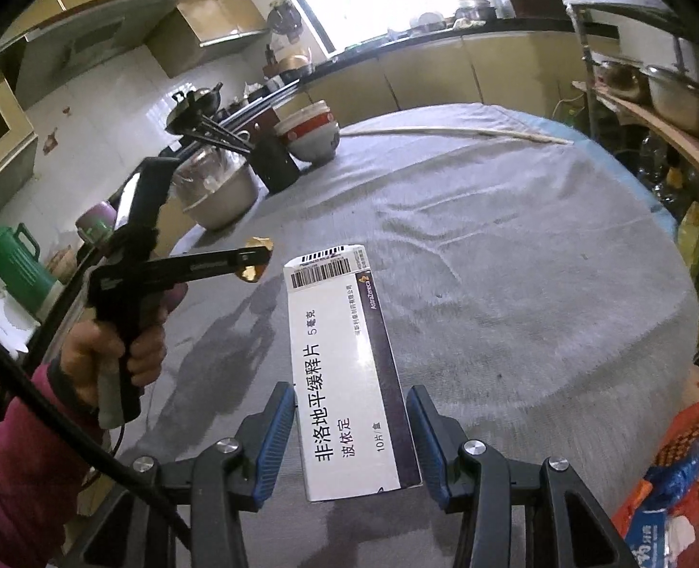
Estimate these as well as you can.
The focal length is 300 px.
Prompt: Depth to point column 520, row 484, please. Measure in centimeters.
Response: 6.0 cm

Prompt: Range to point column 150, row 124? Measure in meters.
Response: 1.096 m

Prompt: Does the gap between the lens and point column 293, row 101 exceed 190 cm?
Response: No

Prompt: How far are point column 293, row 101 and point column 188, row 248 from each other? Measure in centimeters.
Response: 107.2 cm

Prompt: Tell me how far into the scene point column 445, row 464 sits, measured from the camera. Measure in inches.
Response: 2.8 in

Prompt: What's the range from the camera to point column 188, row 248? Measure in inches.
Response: 22.7 in

